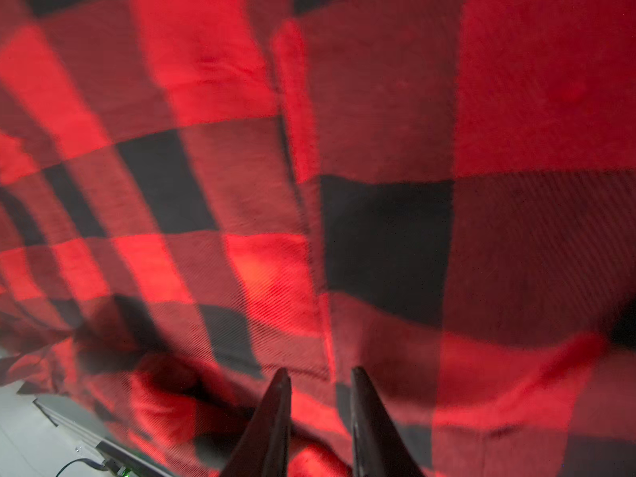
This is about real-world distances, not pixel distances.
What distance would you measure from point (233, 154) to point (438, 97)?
6.0cm

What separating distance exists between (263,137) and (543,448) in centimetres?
13.3

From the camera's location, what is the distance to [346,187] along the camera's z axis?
0.080 m

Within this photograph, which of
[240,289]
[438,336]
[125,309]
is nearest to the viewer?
[438,336]

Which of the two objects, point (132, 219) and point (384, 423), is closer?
point (384, 423)

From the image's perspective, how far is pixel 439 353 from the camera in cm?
9.4

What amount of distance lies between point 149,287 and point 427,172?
5.83 inches

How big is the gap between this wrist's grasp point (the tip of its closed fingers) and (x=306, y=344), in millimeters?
23

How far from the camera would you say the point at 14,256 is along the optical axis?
0.184 m

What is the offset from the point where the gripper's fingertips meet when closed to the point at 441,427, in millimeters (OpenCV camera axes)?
(51, 20, 10)

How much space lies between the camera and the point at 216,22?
6.7 centimetres

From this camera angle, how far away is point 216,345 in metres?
0.146

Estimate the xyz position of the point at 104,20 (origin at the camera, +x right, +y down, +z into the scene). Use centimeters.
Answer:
(-6.3, -6.0, 7.6)

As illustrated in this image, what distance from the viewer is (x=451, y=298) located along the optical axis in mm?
85

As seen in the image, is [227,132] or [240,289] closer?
[227,132]

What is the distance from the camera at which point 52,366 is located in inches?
9.46

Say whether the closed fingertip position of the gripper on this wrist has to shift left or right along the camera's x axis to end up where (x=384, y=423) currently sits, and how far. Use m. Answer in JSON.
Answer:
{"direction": "right", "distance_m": 0.020}

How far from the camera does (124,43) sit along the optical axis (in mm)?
77

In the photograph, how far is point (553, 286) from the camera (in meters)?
0.073

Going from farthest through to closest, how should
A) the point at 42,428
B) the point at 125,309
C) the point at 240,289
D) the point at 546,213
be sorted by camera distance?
the point at 42,428
the point at 125,309
the point at 240,289
the point at 546,213

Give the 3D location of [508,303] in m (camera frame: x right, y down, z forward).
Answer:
(0.055, 0.017, 0.079)

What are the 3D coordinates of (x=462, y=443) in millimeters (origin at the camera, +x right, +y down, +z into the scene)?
(55, 73, 105)

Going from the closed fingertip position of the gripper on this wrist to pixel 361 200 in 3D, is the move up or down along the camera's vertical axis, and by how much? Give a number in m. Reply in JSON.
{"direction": "up", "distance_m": 0.059}

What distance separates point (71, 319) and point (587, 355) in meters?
0.290

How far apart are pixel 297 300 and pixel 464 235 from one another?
2.56 inches

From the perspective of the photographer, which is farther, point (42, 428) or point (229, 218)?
point (42, 428)
